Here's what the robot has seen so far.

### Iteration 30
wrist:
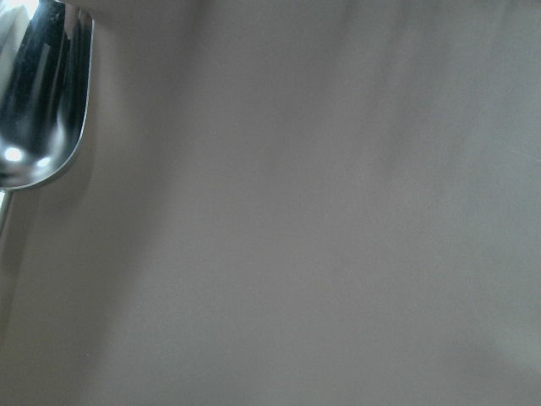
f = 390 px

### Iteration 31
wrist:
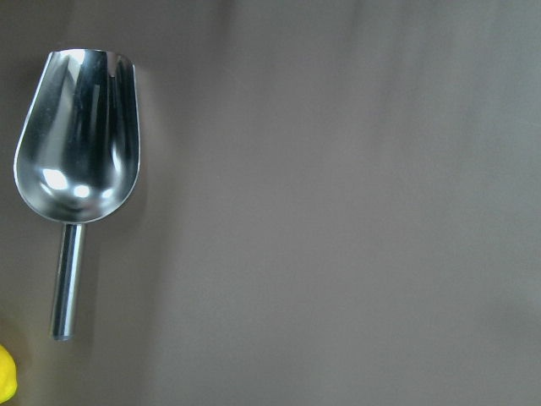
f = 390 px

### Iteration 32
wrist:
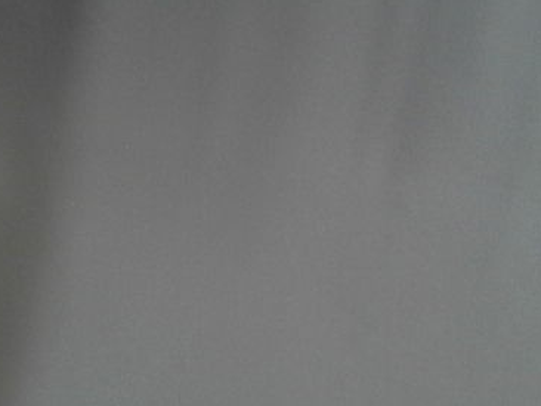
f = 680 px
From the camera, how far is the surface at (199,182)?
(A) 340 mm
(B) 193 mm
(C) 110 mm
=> (A)
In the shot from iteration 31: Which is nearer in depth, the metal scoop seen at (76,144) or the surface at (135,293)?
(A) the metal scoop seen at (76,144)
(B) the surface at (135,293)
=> (A)
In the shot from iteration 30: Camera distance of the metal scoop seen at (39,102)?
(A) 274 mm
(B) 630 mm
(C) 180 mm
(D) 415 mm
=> (A)
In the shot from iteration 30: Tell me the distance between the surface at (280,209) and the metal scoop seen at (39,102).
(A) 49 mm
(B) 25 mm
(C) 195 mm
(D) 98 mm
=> (C)
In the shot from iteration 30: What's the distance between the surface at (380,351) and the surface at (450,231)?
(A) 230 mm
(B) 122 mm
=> (B)
